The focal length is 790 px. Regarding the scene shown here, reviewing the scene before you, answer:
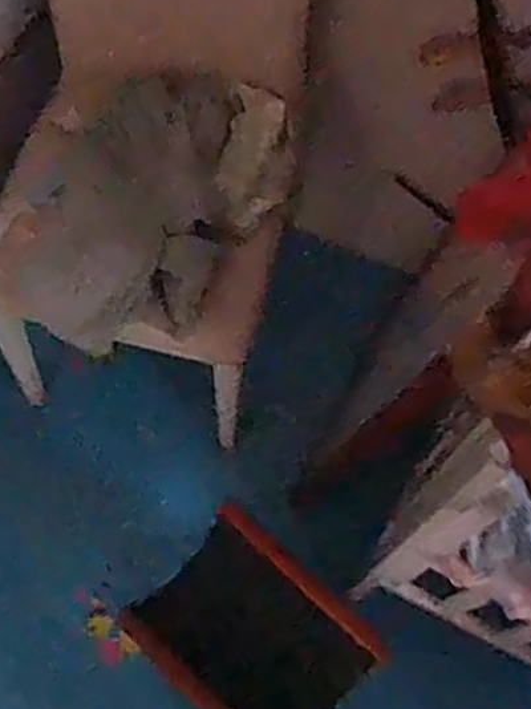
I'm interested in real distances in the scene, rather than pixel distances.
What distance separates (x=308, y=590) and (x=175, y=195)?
1.897ft

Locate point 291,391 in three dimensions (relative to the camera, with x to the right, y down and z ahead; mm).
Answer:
(36, 53, 1153)

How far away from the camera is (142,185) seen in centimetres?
110.3

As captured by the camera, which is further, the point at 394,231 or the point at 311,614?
the point at 394,231

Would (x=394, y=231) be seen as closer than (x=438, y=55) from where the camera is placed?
No

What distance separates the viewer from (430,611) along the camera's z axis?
1.13 metres

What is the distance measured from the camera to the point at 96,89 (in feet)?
3.76

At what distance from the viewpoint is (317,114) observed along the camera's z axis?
1147 mm

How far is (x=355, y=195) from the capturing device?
119.3 centimetres

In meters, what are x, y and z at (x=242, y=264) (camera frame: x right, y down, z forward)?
(-0.036, -0.132, 1.177)

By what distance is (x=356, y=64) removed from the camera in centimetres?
111.4

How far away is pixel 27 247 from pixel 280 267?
0.35m

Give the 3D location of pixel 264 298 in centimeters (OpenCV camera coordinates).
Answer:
(-0.3, -8.0, 113.5)

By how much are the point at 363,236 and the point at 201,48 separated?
0.35m

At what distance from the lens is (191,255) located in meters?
1.10

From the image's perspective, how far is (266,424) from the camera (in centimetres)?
115.0

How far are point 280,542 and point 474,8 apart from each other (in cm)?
73.4

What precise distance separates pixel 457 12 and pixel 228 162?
34.8cm

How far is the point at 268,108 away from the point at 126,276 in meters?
0.31

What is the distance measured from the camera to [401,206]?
46.63 inches
